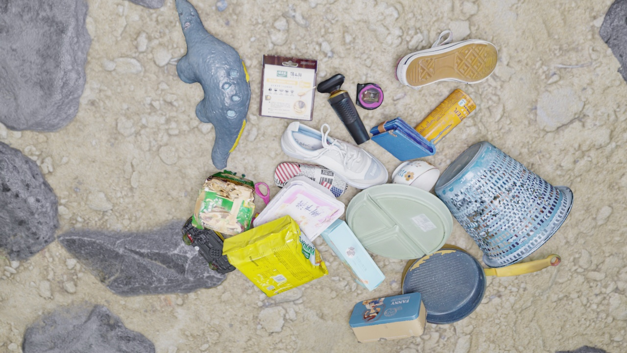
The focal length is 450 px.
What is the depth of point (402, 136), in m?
0.905
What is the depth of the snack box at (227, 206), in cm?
96.1
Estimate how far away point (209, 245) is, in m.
1.000
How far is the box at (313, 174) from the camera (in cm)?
98.9
